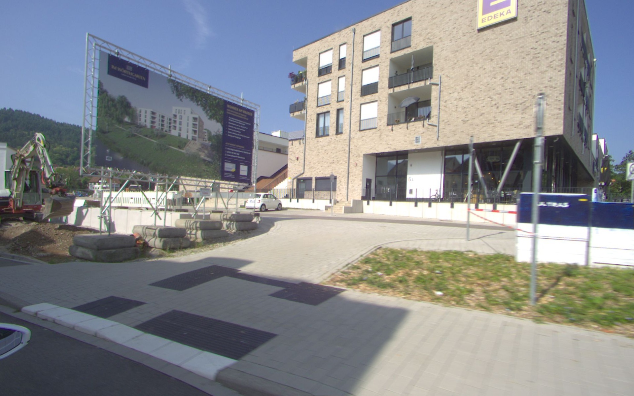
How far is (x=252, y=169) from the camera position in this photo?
1378 cm

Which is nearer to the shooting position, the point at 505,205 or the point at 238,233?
the point at 238,233

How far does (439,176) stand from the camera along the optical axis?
26953mm

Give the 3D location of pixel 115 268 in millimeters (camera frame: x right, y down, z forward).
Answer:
(-4390, 1347, 7032)

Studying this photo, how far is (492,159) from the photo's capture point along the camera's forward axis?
85.4 ft

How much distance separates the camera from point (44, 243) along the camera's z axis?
12.6 metres

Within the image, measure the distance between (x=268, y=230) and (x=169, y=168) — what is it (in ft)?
13.6

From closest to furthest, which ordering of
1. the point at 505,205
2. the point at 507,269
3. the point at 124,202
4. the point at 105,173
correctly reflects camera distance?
the point at 507,269, the point at 105,173, the point at 505,205, the point at 124,202

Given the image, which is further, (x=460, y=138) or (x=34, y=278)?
(x=460, y=138)

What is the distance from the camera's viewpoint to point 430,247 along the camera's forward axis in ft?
26.6

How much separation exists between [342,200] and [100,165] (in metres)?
21.6

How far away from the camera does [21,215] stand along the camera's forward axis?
51.6 feet

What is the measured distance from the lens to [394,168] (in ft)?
112

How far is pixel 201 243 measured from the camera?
10.5 metres

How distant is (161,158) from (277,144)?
142 feet

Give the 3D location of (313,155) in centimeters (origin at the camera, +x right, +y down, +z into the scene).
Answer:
(-46, -488, 3421)

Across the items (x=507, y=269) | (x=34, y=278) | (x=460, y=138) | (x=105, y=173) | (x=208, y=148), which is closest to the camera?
(x=507, y=269)

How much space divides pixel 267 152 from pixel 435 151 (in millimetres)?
26539

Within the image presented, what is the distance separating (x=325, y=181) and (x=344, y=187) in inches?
109

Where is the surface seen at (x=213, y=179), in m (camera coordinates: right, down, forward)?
(-3.87, -0.88, 12.06)

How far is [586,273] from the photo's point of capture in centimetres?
564

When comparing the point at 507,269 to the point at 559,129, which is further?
the point at 559,129

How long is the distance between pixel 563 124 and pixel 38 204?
96.5 feet
